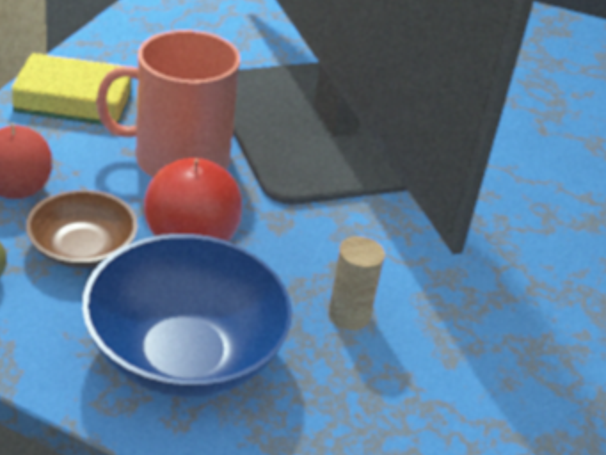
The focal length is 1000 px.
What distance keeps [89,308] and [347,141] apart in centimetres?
35.2

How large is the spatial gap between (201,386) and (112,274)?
130 mm

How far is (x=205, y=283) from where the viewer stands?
0.778 m

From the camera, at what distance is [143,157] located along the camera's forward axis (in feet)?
2.944

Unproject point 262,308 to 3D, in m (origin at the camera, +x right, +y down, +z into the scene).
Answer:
(-0.031, 0.060, 0.756)

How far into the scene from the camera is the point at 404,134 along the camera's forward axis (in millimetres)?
803

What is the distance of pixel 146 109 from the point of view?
0.861 metres

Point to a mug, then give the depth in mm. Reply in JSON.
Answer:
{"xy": [180, 105], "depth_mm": 842}

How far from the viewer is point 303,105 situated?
3.292 feet

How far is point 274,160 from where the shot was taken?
3.038ft

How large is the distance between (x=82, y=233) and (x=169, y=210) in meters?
0.093

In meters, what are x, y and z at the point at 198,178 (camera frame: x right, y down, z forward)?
(-0.083, -0.038, 0.787)

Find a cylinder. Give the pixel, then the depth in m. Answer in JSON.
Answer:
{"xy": [356, 283], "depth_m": 0.755}

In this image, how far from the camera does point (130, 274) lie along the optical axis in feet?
2.488

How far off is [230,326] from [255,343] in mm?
31

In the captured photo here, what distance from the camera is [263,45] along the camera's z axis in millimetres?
1108
